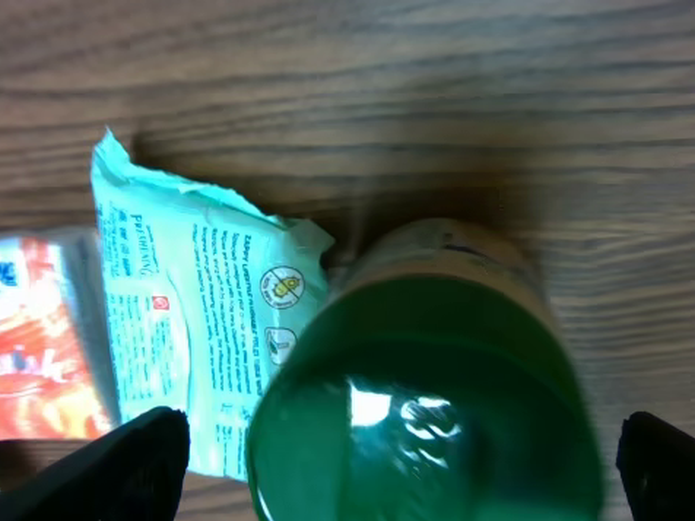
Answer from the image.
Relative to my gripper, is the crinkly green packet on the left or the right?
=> left
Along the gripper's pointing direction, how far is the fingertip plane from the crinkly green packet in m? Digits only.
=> 0.051
